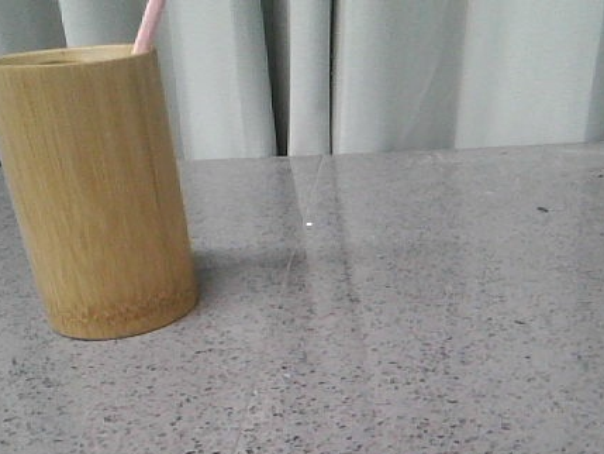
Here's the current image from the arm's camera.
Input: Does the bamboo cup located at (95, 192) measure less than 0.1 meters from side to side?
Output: Yes.
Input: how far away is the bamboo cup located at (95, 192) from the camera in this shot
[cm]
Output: 31 centimeters.
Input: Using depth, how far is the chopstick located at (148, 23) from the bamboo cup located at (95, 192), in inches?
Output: 3 inches.
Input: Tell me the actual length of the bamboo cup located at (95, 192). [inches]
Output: 6 inches.
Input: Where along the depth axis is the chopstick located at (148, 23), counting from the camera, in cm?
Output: 31 centimeters.
